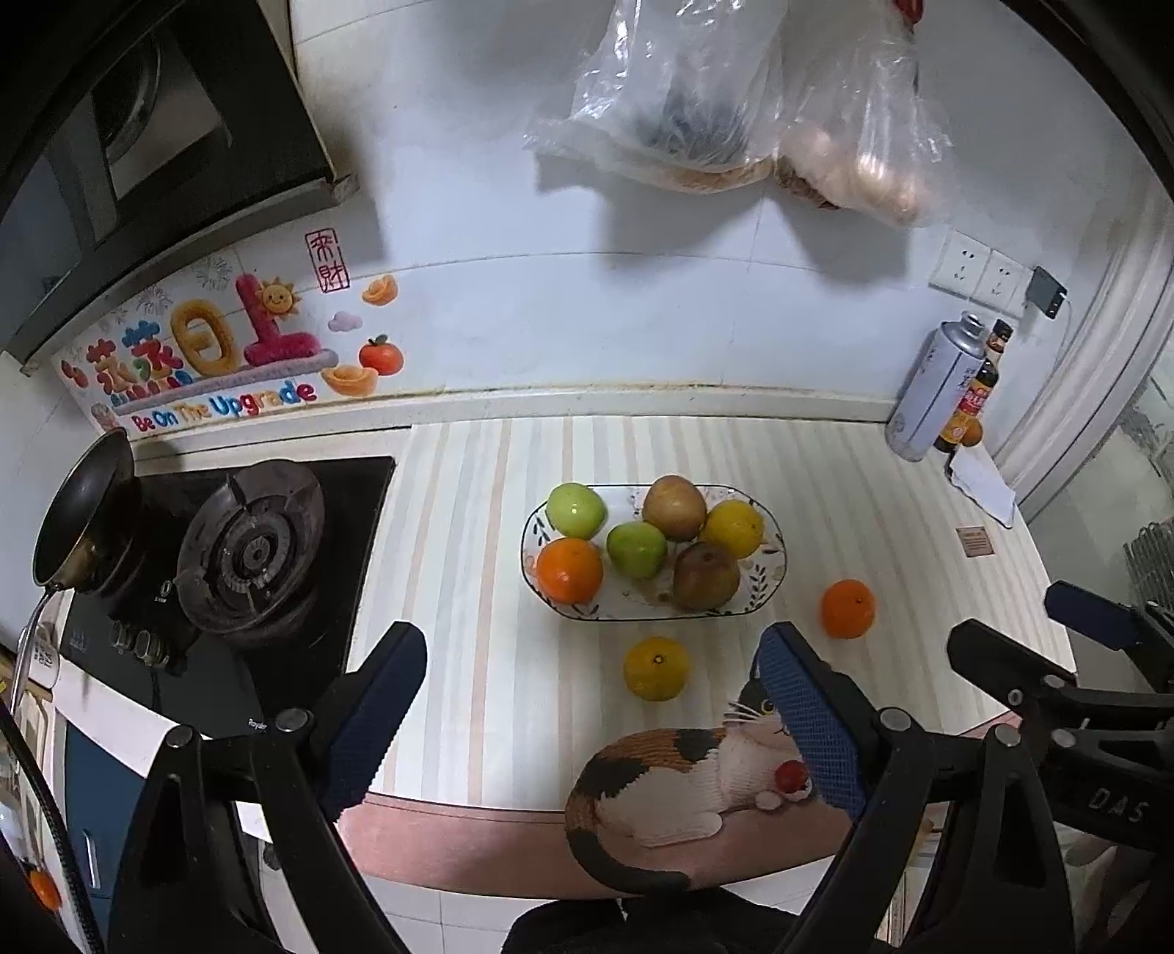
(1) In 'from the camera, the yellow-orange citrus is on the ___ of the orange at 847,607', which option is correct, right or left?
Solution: Left.
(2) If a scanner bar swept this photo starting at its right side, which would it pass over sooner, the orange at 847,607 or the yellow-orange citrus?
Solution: The orange.
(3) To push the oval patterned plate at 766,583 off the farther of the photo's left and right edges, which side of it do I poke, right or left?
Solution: Right.
